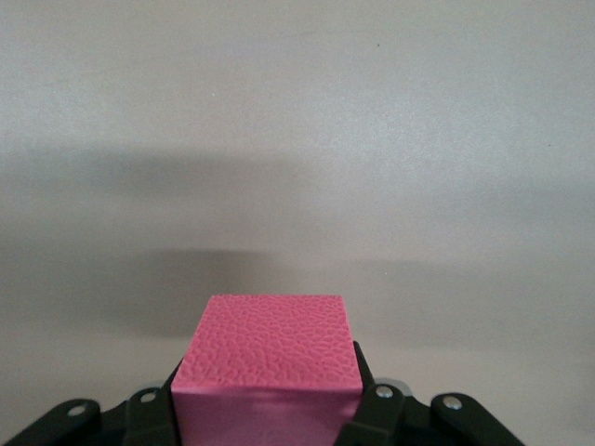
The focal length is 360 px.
At which pixel can you see the red block, and how far away, in inches?
Answer: column 264, row 359, 4.8 in
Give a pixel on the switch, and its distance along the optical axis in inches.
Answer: The camera can't see the switch from here.
